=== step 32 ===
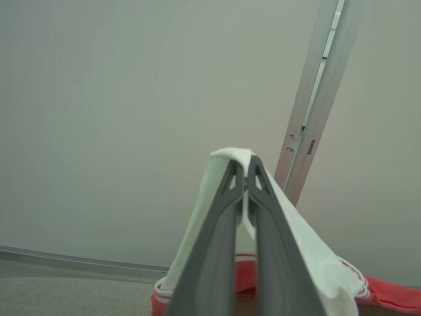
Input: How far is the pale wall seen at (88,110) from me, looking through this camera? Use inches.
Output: From the lens, the pale wall seen at (88,110) is about 18.6 inches away.
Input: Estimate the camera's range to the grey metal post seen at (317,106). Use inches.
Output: The grey metal post seen at (317,106) is at a depth of 16.0 inches.
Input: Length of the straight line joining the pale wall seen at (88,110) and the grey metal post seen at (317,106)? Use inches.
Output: The grey metal post seen at (317,106) lies at a distance from the pale wall seen at (88,110) of about 18.7 inches.
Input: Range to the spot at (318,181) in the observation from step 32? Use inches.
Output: In camera coordinates, the spot at (318,181) in the observation from step 32 has a depth of 18.6 inches.
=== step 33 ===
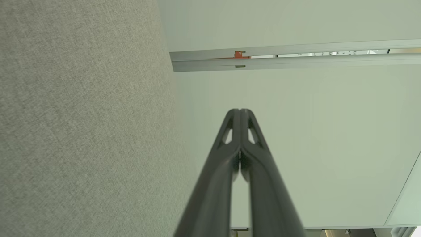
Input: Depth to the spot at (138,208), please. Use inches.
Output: The spot at (138,208) appears at a camera distance of 11.3 inches.
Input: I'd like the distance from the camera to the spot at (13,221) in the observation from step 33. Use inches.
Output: The spot at (13,221) in the observation from step 33 has a depth from the camera of 5.8 inches.
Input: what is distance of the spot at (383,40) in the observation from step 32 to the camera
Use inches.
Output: The spot at (383,40) in the observation from step 32 lies at roughly 13.4 inches from the camera.
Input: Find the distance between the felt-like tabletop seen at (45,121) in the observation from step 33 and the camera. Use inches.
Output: From where the picture was taken, the felt-like tabletop seen at (45,121) in the observation from step 33 is about 6.6 inches away.
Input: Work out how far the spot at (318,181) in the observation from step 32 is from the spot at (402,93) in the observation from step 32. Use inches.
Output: From the spot at (318,181) in the observation from step 32 to the spot at (402,93) in the observation from step 32 it is 9.9 inches.
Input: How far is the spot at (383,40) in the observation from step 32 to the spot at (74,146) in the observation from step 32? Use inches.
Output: Measured point to point, the spot at (383,40) in the observation from step 32 and the spot at (74,146) in the observation from step 32 are 26.4 inches apart.
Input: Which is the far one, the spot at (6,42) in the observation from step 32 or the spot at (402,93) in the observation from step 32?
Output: Checking the spot at (6,42) in the observation from step 32 against the spot at (402,93) in the observation from step 32, the farther from the camera turns out to be the spot at (6,42) in the observation from step 32.
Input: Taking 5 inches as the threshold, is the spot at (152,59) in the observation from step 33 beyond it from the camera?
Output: Yes
